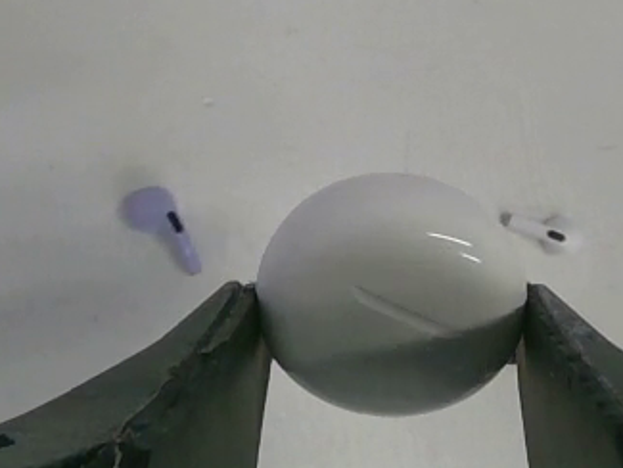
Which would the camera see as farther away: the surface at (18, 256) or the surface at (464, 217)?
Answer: the surface at (18, 256)
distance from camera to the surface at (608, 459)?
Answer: 80 mm
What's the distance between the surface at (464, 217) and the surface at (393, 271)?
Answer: 15 mm
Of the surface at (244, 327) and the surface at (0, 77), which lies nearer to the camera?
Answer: the surface at (244, 327)
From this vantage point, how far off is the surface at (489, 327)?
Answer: 126 mm
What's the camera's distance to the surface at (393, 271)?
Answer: 122 mm
